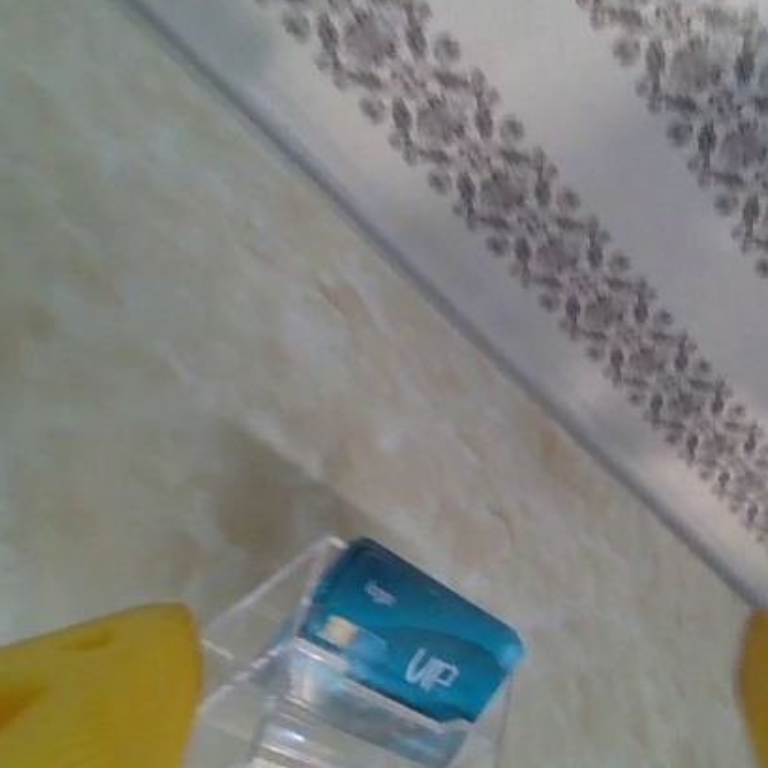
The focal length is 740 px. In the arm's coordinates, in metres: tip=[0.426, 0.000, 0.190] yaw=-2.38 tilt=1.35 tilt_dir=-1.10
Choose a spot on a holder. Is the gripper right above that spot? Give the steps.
Holder: at (293, 738)
Going straight down, the gripper lands: left of the image
Error right in the image ≈ 0.114 m
Error up in the image ≈ 0.046 m
Image right, in the arm's axes = (cos(yaw), sin(yaw)) = (cos(-2.38), sin(-2.38)) = (-0.724, -0.690)
Image up, in the arm's axes = (-sin(yaw), cos(yaw)) = (0.690, -0.724)
Move = error right · image right + error up · image up = 0.114 · (-0.724, -0.690) + 0.046 · (0.690, -0.724) = (-0.051, -0.112) m
Target = tip + move = (0.426, 0.000) + (-0.051, -0.112) = (0.375, -0.112) m
Length of the move = √((-0.051)² + (-0.112)²) = 0.123 m
Lined up (within 0.02 m)? 0.123 ≥ 0.02, so no
